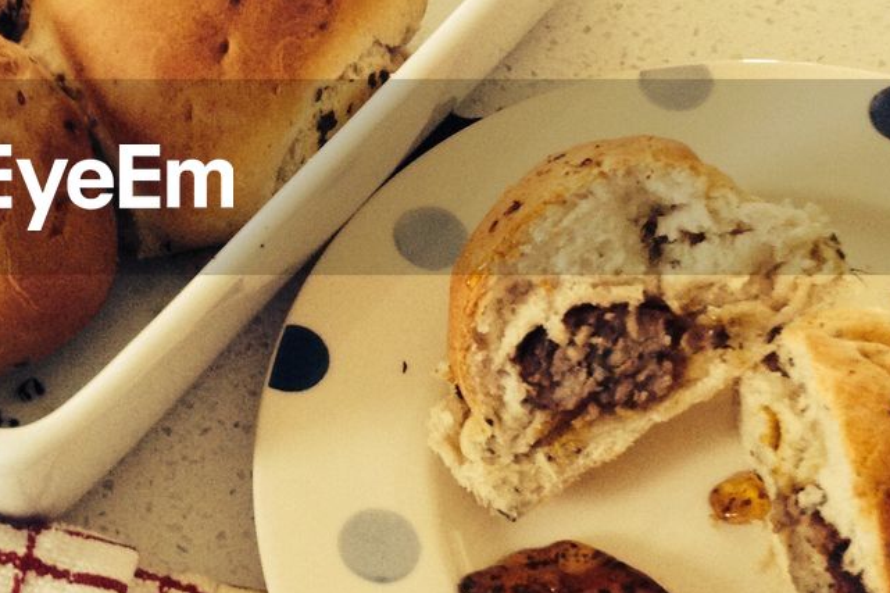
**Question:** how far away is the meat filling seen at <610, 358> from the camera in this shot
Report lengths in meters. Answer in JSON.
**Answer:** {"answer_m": 0.452}

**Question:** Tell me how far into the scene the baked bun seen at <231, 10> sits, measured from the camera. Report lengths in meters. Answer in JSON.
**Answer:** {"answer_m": 0.455}

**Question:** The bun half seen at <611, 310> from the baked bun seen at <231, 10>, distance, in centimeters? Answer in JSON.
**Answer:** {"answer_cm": 9.1}

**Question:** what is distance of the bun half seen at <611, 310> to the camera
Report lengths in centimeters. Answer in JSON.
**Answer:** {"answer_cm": 45.3}

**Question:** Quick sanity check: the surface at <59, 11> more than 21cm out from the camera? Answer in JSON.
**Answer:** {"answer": true}

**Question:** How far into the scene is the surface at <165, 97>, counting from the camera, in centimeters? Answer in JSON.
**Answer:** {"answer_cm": 45.6}

